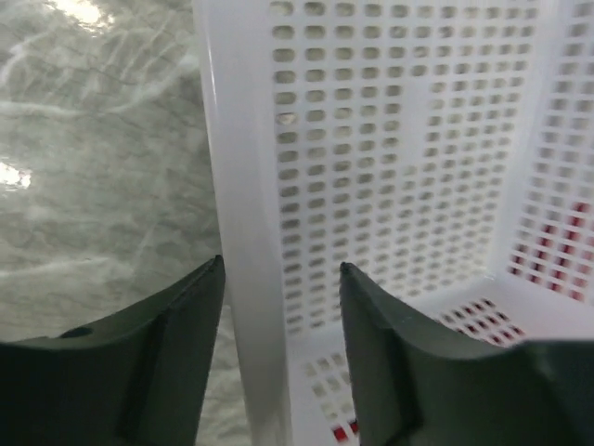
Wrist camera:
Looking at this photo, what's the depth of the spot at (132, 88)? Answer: 15.3 centimetres
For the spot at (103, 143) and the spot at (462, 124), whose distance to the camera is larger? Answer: the spot at (462, 124)
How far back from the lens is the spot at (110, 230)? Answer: 17.1 centimetres
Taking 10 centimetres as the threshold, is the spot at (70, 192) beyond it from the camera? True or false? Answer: true
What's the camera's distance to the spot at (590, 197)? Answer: 23.1 centimetres
